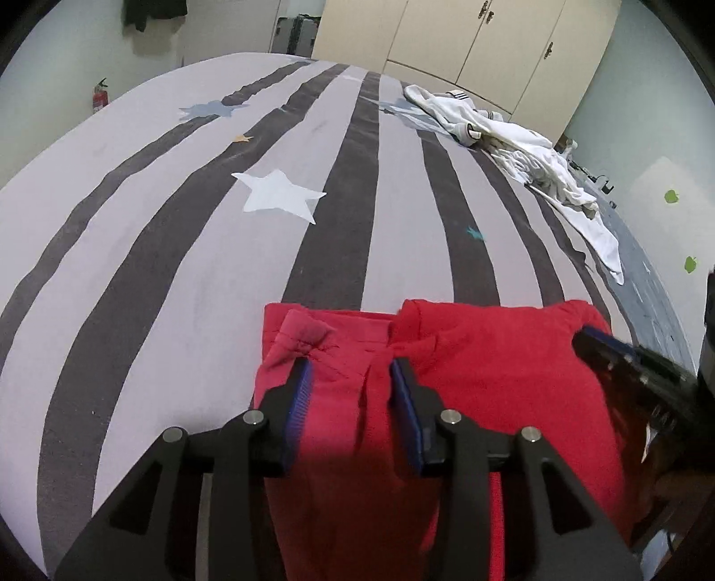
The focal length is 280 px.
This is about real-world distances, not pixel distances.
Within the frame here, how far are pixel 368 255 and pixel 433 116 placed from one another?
0.424 meters

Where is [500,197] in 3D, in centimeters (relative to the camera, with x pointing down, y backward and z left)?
(-11.0, -27.6, -17.8)

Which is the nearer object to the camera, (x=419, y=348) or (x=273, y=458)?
(x=273, y=458)

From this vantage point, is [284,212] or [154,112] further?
[154,112]

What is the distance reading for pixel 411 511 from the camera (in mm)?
71

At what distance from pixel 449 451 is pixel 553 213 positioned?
41.6cm

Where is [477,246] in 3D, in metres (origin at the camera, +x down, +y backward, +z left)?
(-0.033, -0.195, -0.099)

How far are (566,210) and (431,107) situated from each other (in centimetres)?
31.1

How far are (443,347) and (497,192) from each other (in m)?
0.260

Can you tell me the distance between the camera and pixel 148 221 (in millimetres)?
128

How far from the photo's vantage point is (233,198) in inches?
6.12

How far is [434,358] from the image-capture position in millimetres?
114

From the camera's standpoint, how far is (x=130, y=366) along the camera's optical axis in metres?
0.083

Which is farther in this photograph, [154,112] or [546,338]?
[154,112]

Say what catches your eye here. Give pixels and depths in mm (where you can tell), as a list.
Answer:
- fire extinguisher (99, 94)
- bed (133, 223): 124 mm
- folded red garment (491, 380): 110 mm

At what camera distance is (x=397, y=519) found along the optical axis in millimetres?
70

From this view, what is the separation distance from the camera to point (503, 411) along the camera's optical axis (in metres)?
0.101

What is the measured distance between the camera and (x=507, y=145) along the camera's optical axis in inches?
13.96
